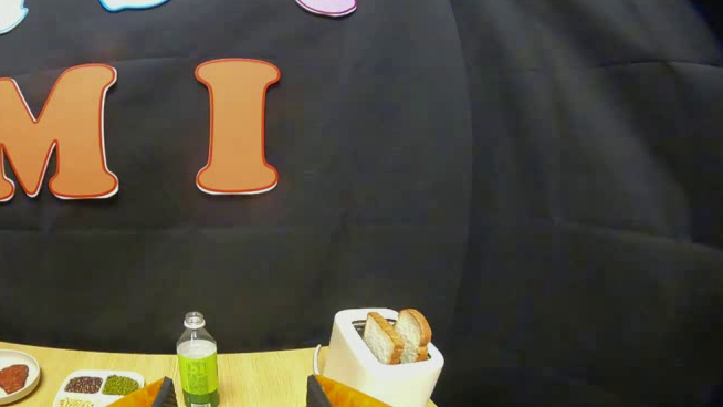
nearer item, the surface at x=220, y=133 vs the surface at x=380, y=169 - The surface at x=220, y=133
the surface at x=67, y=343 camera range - 55 centimetres
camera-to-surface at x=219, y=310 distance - 68 centimetres
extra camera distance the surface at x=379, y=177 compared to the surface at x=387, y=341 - 33 centimetres
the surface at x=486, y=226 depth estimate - 82 centimetres
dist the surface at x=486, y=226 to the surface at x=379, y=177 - 30 centimetres
